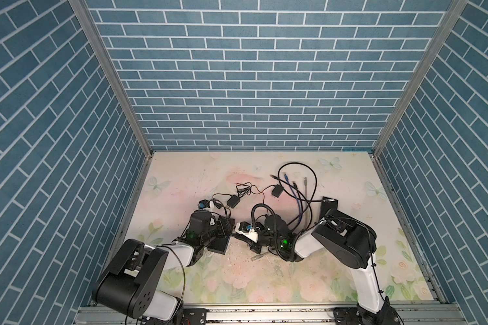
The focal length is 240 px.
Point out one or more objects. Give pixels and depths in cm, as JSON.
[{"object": "left black power adapter", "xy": [234, 201], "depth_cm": 103.0}]
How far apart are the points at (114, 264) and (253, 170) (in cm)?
76.9
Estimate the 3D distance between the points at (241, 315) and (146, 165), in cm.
86.3
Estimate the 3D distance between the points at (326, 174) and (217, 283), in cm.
69.2
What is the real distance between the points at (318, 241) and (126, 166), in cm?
89.7
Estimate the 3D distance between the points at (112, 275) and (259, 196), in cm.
68.1
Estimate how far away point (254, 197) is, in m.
1.066
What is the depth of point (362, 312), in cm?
67.3
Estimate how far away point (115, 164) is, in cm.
98.6
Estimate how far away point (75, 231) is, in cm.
75.9
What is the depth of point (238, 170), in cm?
116.7
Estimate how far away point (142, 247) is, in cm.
51.4
